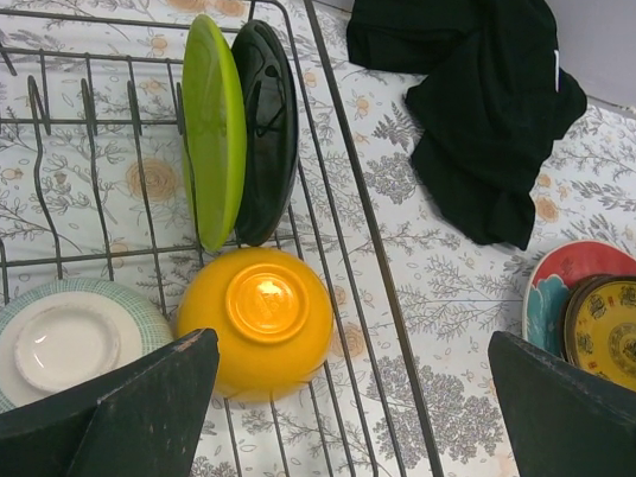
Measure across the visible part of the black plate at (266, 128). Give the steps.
Physical span ≈ 13.6 cm
Edges: (264, 21), (267, 238)
Span in the image = sqrt((267 - 264)^2 + (238 - 21)^2) = 217 px
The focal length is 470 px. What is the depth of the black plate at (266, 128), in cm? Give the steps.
Depth = focal length * physical span / span in the image = 470 * 13.6 / 217 = 29.5 cm
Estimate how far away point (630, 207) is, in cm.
56.3
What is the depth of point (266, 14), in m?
0.464
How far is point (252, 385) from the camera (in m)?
0.293
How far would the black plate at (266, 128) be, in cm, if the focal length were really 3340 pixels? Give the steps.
Depth = focal length * physical span / span in the image = 3340 * 13.6 / 217 = 209.3 cm
